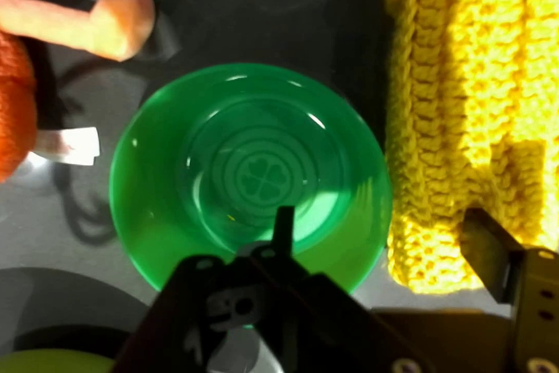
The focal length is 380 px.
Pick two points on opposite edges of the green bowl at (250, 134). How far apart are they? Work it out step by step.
True size ≈ 11.8 cm
Opposite edges: (109, 176), (389, 178)
Apparent size = √((389 - 109)² + (178 - 176)²) = 280 px
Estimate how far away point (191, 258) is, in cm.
11.1
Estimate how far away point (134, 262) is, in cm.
16.4
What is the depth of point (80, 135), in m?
0.198
